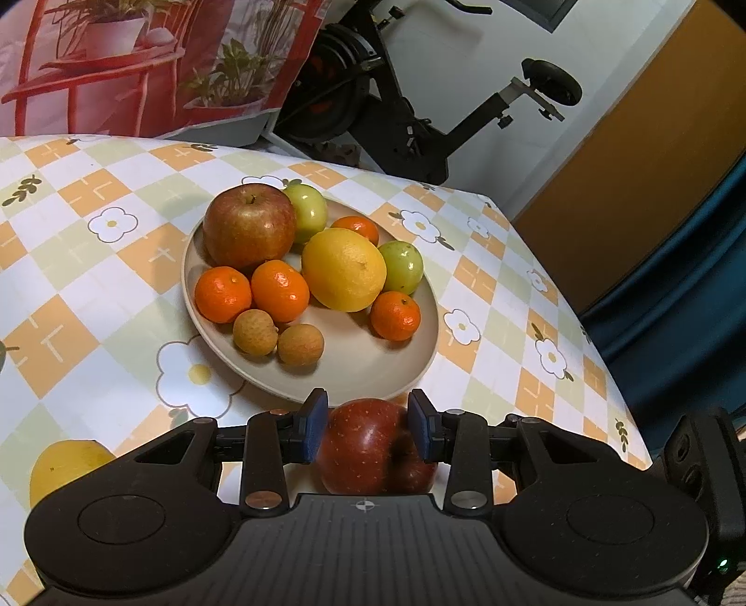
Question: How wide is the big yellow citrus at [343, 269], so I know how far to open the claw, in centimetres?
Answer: 6.0

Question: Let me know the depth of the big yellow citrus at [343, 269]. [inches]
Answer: 8.7

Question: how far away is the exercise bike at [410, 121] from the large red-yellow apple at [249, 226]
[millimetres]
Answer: 915

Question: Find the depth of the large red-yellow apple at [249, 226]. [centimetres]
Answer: 20.3

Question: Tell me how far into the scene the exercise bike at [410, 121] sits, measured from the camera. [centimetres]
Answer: 92.4

